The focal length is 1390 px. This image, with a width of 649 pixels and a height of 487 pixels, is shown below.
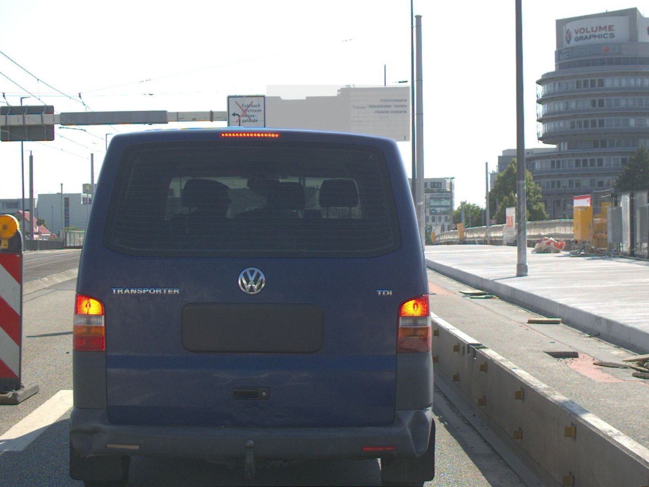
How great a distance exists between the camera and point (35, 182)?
36.9 feet

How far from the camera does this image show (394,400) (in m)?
6.66

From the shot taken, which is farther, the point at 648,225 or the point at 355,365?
the point at 648,225

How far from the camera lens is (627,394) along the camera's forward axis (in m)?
12.2

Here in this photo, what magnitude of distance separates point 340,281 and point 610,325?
12707mm

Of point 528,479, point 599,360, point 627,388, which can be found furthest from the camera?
point 599,360

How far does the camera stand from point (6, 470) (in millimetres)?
8263

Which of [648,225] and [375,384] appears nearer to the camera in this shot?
[375,384]

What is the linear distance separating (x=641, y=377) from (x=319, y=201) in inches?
328

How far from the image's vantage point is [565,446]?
747cm

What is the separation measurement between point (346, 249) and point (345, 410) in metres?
0.76

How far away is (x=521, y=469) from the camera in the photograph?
830 centimetres

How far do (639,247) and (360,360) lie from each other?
33.7 metres

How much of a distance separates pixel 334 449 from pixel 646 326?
11365 millimetres

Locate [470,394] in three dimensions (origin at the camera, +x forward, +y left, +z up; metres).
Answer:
(11.40, -1.20, -1.22)

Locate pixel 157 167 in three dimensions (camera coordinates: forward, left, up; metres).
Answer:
(6.79, 0.81, 0.37)

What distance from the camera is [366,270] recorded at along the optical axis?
263 inches

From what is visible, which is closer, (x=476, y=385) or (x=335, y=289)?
(x=335, y=289)

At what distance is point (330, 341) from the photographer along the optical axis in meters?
6.72

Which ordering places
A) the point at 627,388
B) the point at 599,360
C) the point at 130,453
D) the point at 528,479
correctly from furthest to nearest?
the point at 599,360 > the point at 627,388 > the point at 528,479 > the point at 130,453

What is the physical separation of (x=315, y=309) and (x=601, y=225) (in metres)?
36.7

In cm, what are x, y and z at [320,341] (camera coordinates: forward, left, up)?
(676, 2, -47)

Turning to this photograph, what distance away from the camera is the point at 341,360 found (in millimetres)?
6705
